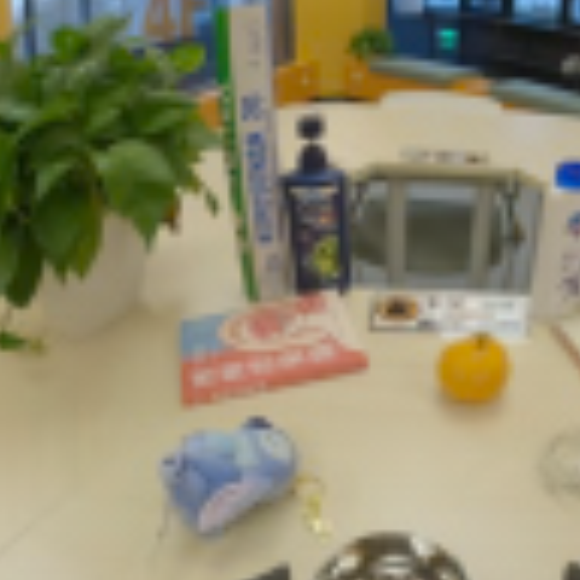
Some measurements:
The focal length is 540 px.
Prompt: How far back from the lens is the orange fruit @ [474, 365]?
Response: ~48.0 centimeters

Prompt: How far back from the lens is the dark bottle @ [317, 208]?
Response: ~63.3 centimeters

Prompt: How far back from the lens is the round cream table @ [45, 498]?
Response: ~46.3 centimeters

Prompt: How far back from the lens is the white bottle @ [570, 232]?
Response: ~54.0 centimeters

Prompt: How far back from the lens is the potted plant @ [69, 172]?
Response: ~49.7 centimeters

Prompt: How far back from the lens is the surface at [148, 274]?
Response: ~82.1 centimeters

